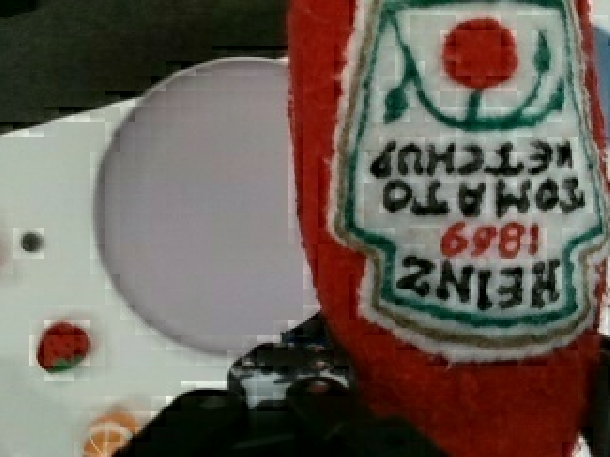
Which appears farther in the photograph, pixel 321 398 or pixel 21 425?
pixel 21 425

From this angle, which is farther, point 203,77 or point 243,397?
point 203,77

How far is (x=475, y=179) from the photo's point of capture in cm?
11.3

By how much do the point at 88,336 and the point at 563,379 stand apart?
44.0cm

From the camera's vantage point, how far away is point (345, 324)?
0.403 feet

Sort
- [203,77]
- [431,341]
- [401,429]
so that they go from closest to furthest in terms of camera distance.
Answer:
1. [401,429]
2. [431,341]
3. [203,77]

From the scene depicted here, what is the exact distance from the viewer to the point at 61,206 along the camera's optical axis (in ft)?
1.586

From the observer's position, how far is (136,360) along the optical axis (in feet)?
1.620

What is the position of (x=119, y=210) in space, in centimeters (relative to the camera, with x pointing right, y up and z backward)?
(-14.6, 1.4, -46.8)

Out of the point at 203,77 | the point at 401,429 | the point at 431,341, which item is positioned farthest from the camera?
the point at 203,77

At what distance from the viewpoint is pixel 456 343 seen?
0.387 ft

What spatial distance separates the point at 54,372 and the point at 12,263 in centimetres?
9.6

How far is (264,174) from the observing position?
477 millimetres

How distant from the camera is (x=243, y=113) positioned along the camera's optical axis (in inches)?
18.48

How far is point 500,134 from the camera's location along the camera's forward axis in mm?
112

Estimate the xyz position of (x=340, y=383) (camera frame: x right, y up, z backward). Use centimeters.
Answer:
(0.7, -2.9, -11.2)

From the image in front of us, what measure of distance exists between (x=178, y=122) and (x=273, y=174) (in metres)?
0.085

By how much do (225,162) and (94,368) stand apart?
0.665 ft

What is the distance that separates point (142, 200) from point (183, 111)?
78 mm

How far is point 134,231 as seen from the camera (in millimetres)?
472

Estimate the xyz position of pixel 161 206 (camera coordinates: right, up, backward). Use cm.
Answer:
(-11.5, 1.8, -47.4)

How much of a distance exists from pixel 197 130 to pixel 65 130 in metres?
0.107

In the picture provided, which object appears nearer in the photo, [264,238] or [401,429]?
[401,429]
